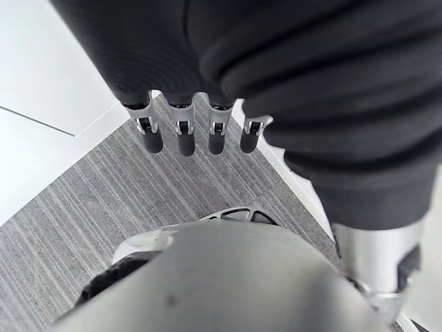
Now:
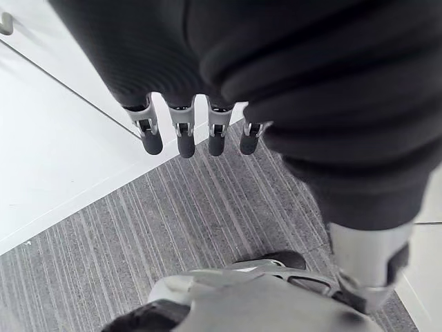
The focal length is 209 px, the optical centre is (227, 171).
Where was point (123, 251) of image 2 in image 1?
[70, 248]
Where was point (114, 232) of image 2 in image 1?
[56, 231]
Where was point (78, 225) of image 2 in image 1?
[14, 233]
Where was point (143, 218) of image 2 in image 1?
[84, 211]
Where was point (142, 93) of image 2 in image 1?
on the gripper
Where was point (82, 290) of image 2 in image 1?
[37, 294]
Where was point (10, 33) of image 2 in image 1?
out of view
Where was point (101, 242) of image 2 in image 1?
[43, 244]
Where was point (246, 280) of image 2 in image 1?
moved
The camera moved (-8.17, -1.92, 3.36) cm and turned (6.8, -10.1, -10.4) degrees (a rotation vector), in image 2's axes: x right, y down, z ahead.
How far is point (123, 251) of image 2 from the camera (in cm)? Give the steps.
In image 1: (70, 248)
Lens distortion: small
Without the rotation = (70, 248) rotated by (-6.8, 10.1, 10.4) degrees = (104, 242)
Parallax in x = 104 - 123 = -19 px
Pixels from centre = 104 - 227 = -123 px
Depth = (focal length · move right - pixels from centre · move ahead) / parallax = (209 · (-8.17) - (-123) · 3.36) / (-19) = (-1707.53 - (-413.28)) / (-19) = -1294.25 / (-19) = 68.1 cm
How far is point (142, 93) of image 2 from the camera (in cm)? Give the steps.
In image 1: it moves with the camera, so can't triangulate
Depth by eye ≈ 10.1 cm
